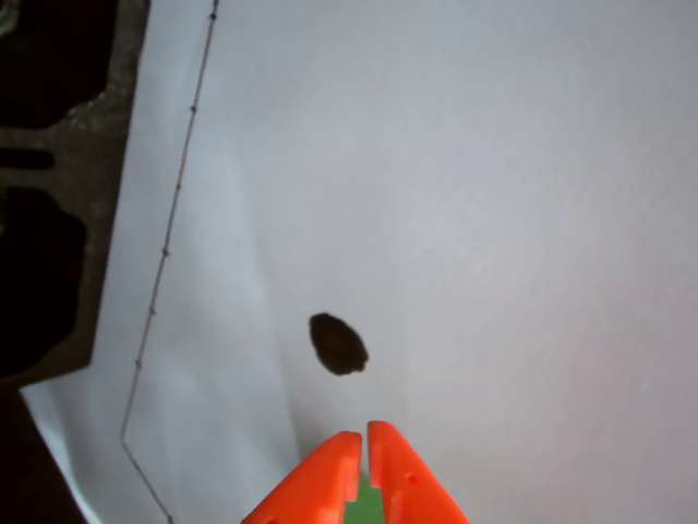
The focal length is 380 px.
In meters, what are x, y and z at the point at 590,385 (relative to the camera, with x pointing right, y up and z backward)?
(0.048, -0.024, -0.076)

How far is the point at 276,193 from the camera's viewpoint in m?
0.128

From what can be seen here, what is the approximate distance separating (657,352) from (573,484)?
0.034m

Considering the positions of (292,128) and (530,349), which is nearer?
(530,349)

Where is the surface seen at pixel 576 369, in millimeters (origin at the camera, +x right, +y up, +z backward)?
(46, -21, -77)

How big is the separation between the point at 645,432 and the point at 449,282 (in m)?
0.047

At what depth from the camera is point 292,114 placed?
0.117 metres

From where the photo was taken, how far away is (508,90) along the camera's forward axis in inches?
3.05

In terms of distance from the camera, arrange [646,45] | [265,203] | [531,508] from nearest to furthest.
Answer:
1. [646,45]
2. [531,508]
3. [265,203]

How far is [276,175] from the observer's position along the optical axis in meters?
0.126

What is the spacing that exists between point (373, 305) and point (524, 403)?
4.4 centimetres

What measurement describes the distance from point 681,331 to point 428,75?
0.235ft

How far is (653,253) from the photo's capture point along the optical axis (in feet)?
0.218

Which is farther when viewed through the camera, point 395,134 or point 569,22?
point 395,134

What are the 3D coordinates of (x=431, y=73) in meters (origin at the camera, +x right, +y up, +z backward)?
(0.019, 0.044, -0.087)

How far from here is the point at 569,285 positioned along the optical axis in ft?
0.248

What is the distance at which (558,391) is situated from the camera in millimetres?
80

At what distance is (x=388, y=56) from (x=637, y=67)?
0.172ft

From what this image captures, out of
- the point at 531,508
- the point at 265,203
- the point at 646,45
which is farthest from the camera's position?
the point at 265,203

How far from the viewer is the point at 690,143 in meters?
0.061

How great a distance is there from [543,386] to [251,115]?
0.388ft

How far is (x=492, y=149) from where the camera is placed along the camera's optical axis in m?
0.082

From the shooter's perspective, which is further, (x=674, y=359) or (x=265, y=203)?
(x=265, y=203)
